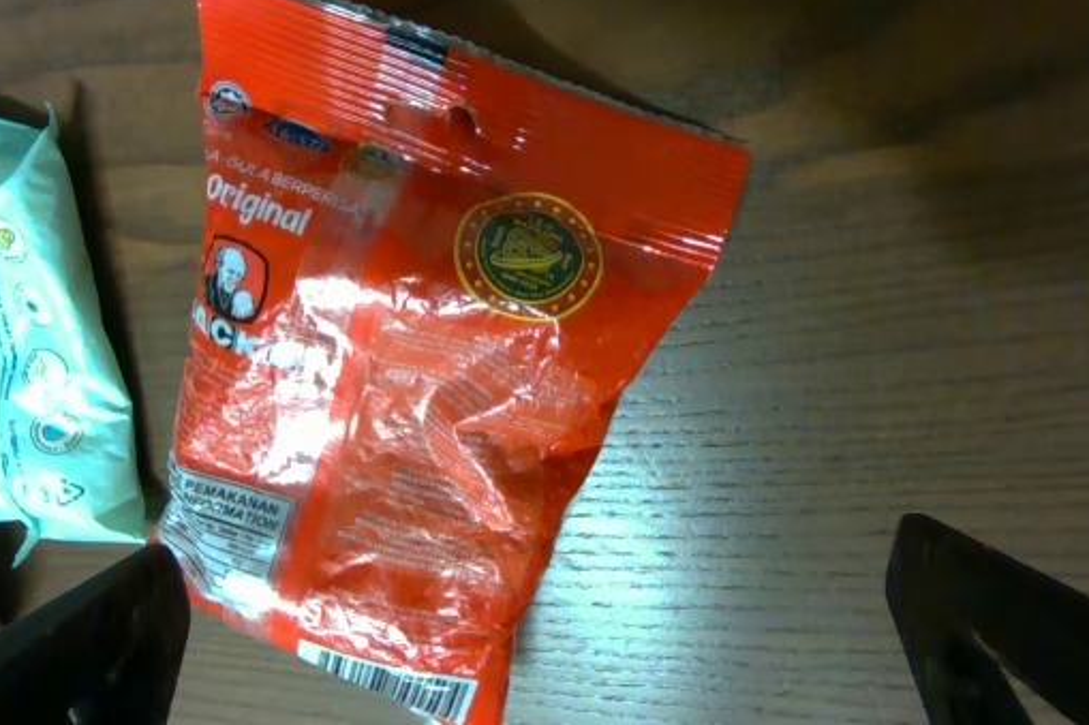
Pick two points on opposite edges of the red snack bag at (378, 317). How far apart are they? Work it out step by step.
Physical span: about 13.9 cm
Edges: (260, 634), (478, 51)
Span in the image = sqrt((478 - 260)^2 + (634 - 51)^2) = 622 px
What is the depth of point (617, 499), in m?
0.17
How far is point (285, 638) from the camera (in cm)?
16.2
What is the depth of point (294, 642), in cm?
16.2
